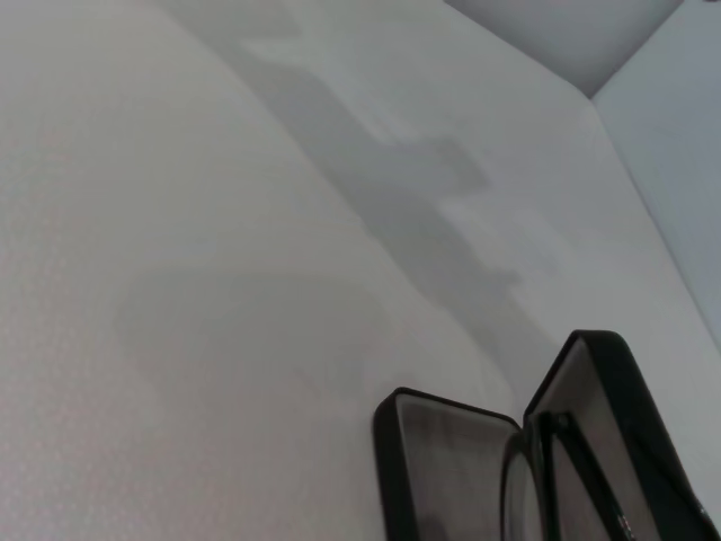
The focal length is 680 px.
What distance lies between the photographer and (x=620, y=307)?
41.8cm

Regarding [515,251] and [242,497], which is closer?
[242,497]

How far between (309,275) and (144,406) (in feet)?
0.30

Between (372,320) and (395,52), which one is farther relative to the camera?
(395,52)

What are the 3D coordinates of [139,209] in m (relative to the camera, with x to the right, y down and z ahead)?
(-0.081, -0.022, 0.242)

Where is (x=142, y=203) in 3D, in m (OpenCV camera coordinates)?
(-0.080, -0.025, 0.245)

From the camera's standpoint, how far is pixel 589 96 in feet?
2.11

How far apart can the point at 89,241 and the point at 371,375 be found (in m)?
0.11

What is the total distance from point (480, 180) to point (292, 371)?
0.21 metres

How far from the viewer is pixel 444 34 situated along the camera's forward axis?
50.5 cm

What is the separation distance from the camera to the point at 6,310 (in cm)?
19.3

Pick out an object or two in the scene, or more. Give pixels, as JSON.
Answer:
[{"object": "glasses", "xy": [580, 457]}]

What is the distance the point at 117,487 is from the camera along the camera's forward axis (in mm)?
180

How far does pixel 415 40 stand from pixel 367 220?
205 mm

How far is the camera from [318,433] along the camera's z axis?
22.8cm

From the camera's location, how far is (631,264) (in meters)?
0.47

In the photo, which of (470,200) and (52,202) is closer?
(52,202)

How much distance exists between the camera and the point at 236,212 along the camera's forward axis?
0.881 ft
